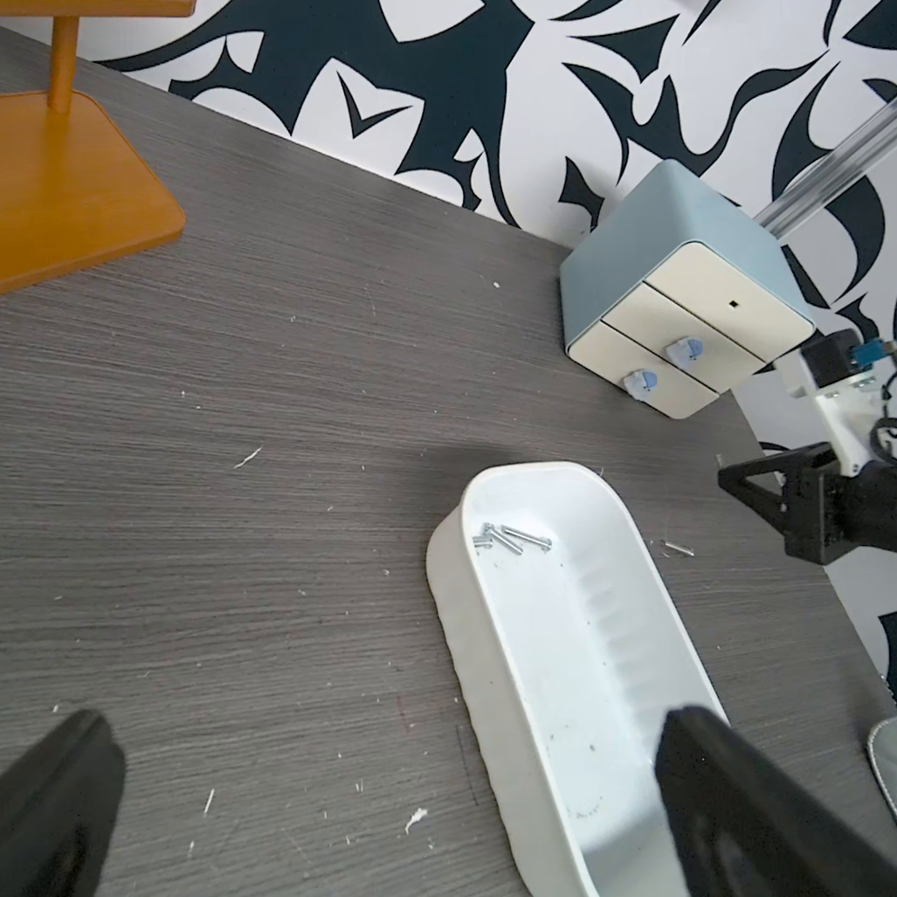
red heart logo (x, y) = no red heart logo visible
the box near column 585, row 663 side-to-side offset relative to the gripper = 15.2 cm to the right
